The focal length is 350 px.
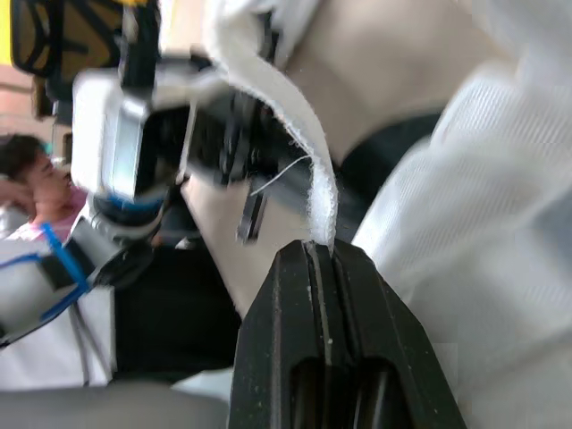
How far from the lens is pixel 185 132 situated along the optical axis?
6.64 inches

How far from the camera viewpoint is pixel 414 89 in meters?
0.171

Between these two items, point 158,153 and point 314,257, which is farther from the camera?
point 158,153

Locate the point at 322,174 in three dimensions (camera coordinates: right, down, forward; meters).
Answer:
(0.009, -0.010, 0.085)

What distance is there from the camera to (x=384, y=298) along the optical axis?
0.218ft

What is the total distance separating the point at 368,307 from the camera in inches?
2.50

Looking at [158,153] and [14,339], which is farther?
[14,339]

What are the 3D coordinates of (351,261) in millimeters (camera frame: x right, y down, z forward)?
(14, 9, 74)

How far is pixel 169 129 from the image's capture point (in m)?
0.150

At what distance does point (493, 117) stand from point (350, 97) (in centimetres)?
10.8

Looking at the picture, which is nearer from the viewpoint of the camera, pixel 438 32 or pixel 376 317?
pixel 376 317

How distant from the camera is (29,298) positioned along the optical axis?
0.920 feet

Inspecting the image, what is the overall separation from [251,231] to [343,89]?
0.342 feet

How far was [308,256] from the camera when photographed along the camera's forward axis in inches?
3.00

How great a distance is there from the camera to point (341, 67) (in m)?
0.215

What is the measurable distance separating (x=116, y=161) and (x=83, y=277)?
0.743 feet

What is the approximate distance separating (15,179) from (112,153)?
3.156 feet
